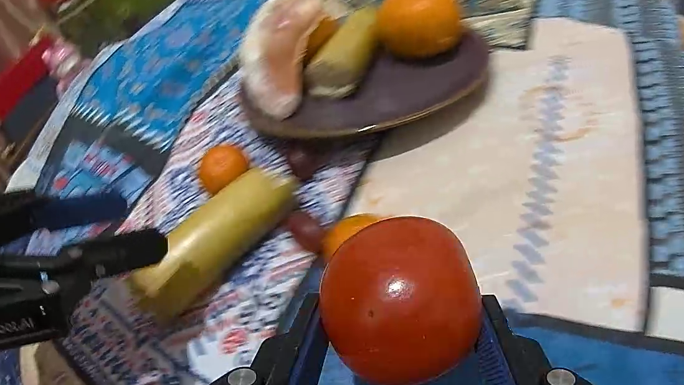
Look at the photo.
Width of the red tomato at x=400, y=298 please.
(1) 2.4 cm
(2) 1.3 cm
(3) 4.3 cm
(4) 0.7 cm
(3) 4.3 cm
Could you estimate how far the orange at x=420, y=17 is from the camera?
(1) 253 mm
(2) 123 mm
(1) 253 mm
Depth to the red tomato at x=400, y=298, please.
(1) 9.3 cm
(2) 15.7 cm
(1) 9.3 cm
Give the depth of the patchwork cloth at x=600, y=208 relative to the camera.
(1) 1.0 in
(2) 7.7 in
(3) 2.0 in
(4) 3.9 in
(2) 7.7 in
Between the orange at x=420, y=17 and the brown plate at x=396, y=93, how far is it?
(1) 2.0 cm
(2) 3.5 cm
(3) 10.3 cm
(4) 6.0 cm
(4) 6.0 cm
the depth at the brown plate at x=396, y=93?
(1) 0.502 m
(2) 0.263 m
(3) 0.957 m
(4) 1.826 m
(2) 0.263 m
